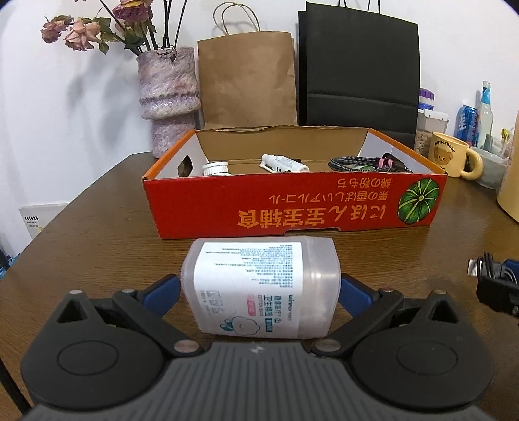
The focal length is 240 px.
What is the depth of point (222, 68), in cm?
44.8
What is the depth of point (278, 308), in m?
0.123
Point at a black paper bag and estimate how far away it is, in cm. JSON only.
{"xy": [359, 59], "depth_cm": 37.5}
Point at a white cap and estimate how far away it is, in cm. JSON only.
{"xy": [213, 168], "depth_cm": 35.8}
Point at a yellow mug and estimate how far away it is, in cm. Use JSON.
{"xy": [447, 151], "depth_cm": 38.0}
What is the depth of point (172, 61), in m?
0.378
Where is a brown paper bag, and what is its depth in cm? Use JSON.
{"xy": [247, 79], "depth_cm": 45.1}
